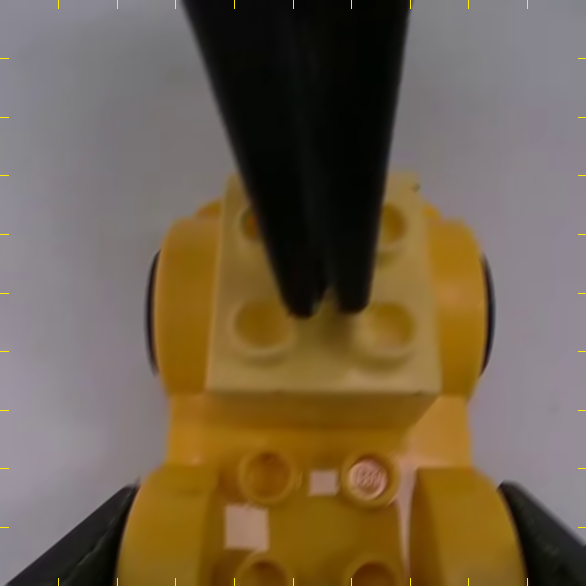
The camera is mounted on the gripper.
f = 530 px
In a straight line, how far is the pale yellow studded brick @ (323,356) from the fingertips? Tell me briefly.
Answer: Looks like 4 cm.
